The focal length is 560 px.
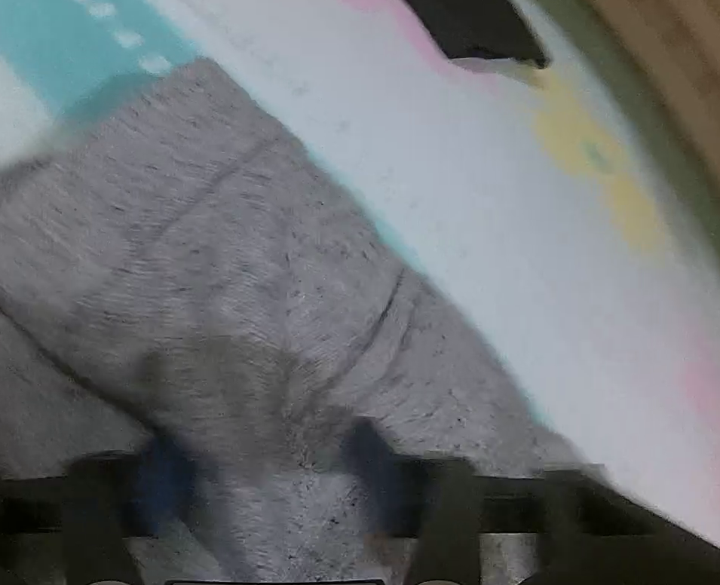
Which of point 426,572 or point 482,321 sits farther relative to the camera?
point 482,321

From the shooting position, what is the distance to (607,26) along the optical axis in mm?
1012

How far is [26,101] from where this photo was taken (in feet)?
0.525

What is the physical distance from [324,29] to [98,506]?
1.002 ft

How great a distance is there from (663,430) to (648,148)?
59.4 cm

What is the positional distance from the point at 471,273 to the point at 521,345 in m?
0.051

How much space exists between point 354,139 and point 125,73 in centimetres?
12.2

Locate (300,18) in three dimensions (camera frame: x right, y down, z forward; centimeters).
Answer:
(-3.1, -16.1, 29.8)

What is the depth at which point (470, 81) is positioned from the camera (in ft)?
1.400

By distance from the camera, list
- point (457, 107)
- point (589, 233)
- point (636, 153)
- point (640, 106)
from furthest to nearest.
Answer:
1. point (640, 106)
2. point (636, 153)
3. point (589, 233)
4. point (457, 107)

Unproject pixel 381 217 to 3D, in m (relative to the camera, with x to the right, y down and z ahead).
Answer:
(0.010, -0.036, 0.264)

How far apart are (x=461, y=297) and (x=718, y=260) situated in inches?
36.37

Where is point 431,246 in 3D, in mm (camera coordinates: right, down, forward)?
(37, -23, 283)

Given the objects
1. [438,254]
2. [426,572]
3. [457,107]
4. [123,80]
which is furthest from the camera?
[457,107]

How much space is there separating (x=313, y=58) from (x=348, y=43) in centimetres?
4.7

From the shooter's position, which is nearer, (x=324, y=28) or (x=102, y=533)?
(x=102, y=533)

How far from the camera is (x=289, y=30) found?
28.4 cm

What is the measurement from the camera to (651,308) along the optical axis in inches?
20.09

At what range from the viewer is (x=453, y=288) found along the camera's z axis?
28.1cm

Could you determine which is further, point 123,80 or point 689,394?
point 689,394

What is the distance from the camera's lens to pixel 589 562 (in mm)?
64

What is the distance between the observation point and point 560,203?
1.452ft

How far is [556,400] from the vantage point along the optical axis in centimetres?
30.9
